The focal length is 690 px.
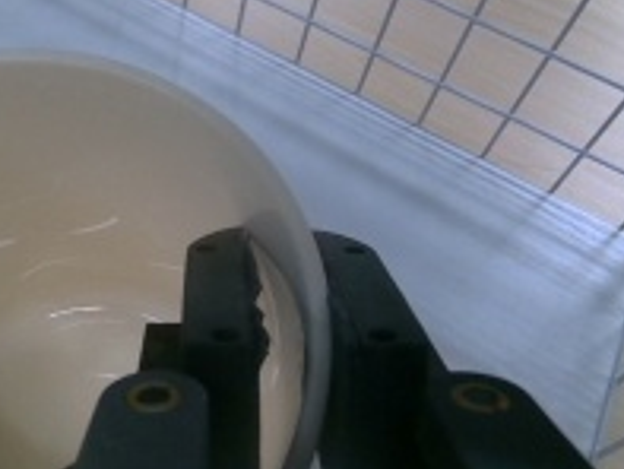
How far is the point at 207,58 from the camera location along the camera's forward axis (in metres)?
0.254

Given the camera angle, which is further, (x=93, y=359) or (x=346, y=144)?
(x=346, y=144)

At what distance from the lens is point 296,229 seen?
0.094m

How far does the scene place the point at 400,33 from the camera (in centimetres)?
30.9

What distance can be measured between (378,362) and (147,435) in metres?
0.027

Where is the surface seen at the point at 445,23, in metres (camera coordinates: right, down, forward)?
(0.058, -0.094, 0.321)

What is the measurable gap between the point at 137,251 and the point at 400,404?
10.4 centimetres

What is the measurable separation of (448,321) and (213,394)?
0.141m

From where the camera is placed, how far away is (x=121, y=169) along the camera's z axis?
14.4cm

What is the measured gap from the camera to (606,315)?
225 millimetres

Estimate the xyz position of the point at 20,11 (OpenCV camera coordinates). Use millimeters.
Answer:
(-110, -85, 248)

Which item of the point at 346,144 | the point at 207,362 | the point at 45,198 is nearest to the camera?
the point at 207,362

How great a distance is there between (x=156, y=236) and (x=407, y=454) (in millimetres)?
98

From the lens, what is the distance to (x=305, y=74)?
0.260 meters

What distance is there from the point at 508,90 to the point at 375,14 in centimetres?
6.6

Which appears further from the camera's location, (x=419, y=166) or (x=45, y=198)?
(x=419, y=166)

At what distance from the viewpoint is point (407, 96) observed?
0.279 metres

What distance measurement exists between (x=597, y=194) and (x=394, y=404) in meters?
0.218

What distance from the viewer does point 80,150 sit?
140mm

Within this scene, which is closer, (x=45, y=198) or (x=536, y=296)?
(x=45, y=198)

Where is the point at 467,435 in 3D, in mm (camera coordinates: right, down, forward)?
(14, 19, 66)

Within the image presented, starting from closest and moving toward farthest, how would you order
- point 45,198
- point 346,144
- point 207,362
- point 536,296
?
point 207,362, point 45,198, point 536,296, point 346,144

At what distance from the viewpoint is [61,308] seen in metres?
0.173
